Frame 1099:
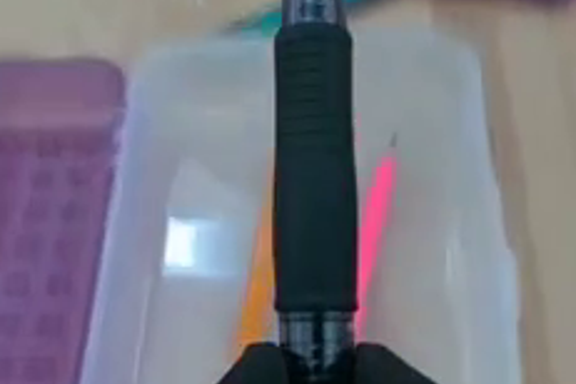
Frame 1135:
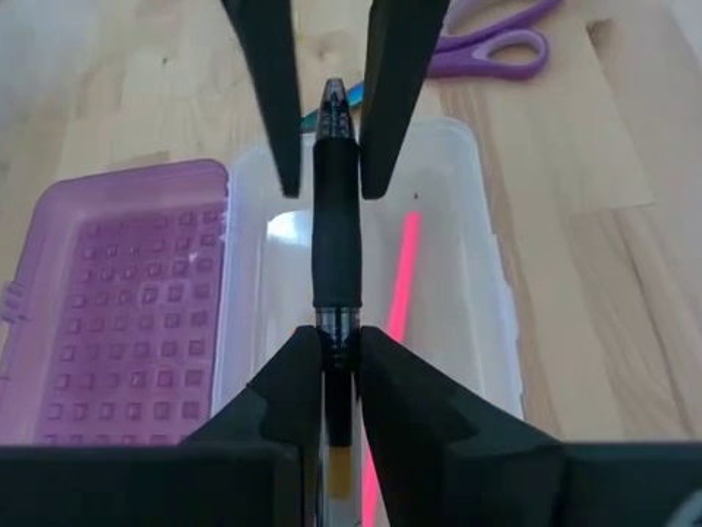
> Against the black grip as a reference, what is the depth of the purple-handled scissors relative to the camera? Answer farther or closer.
Farther
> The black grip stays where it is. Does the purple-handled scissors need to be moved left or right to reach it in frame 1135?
Left
